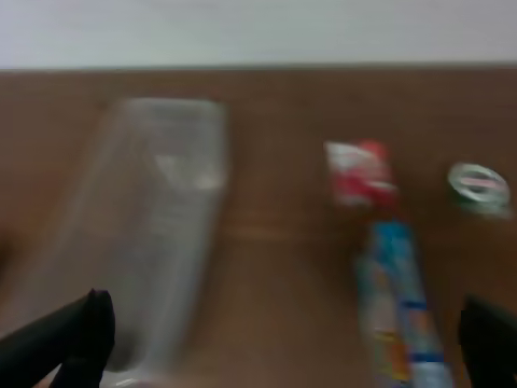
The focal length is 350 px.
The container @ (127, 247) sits 39.2 cm from the gripper's fingertips.
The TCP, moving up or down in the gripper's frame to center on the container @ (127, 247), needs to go 17.0 cm down.
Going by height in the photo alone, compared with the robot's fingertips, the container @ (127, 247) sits higher.
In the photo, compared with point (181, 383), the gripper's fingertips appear higher.
